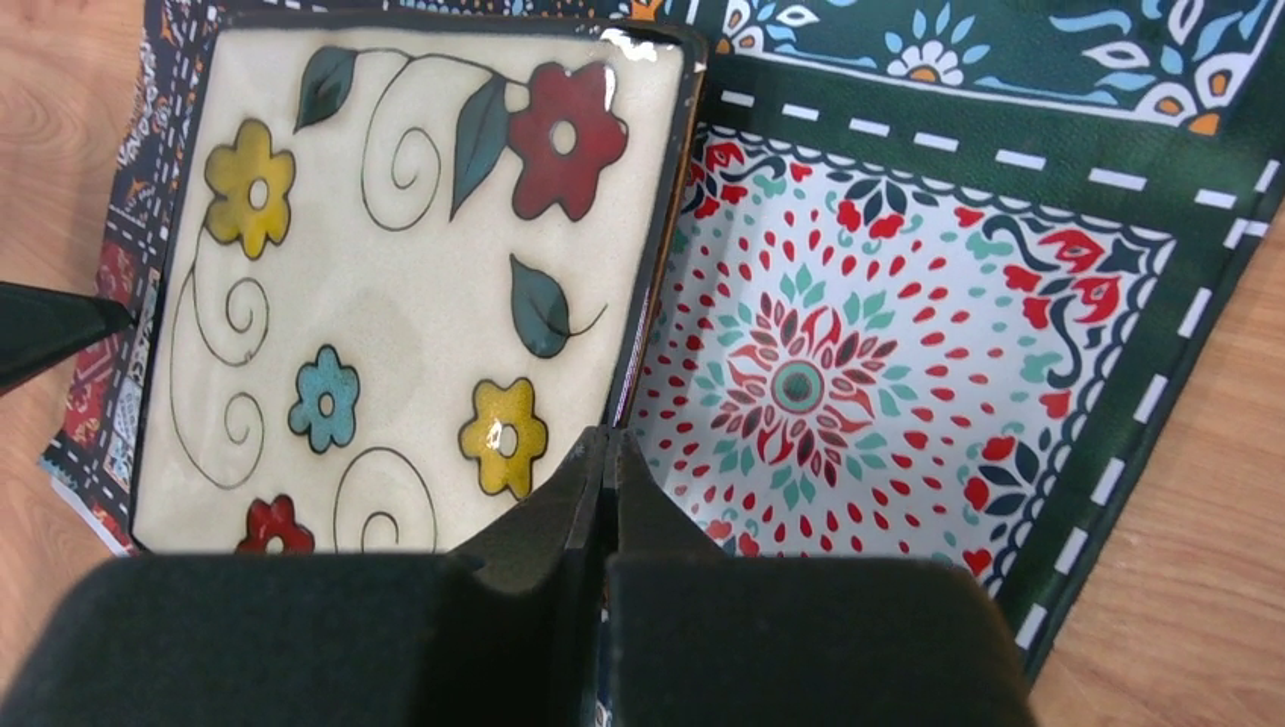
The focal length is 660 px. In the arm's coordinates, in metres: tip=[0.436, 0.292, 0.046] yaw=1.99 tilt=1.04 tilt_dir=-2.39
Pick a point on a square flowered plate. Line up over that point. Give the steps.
Square flowered plate: pixel (431, 203)
Going straight down, the gripper lands at: (654, 442)
Error right in the image ≈ -0.063 m
Error up in the image ≈ 0.067 m
Image right, in the arm's axes = (cos(yaw), sin(yaw)) = (cos(1.99), sin(1.99)) = (-0.407, 0.913)
Image up, in the arm's axes = (-sin(yaw), cos(yaw)) = (-0.913, -0.407)
Move = error right × image right + error up × image up = -0.063 × (-0.407, 0.913) + 0.067 × (-0.913, -0.407) = (-0.036, -0.085) m
Target = tip + move = (0.436, 0.292) + (-0.036, -0.085) = (0.400, 0.207) m
Length of the move = √((-0.036)² + (-0.085)²) = 0.092 m
Already lined up (within 0.02 m)? 0.092 ≥ 0.02, so no
